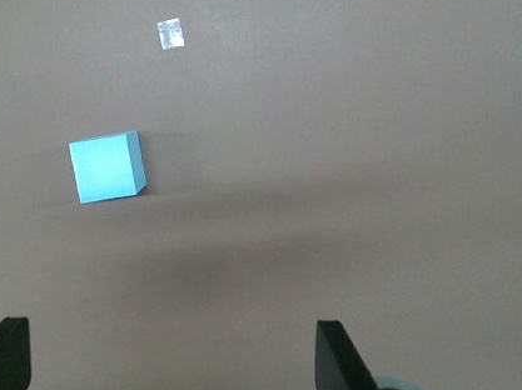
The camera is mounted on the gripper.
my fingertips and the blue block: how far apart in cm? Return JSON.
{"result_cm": 32.6}

